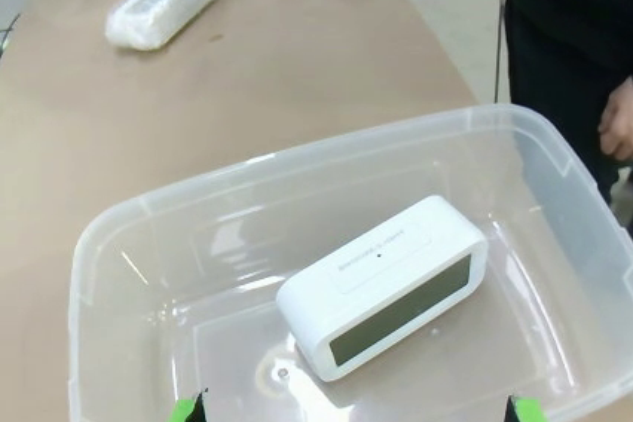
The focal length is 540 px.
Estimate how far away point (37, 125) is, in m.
0.58
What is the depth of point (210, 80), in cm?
56.5
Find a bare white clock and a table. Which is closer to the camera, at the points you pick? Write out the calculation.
Bare white clock: pixel (382, 286), depth: about 31.9 cm
Table: pixel (75, 112), depth: about 57.7 cm
Compare the depths: 31.9 < 57.7
Closer to the camera: bare white clock
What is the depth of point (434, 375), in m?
0.36
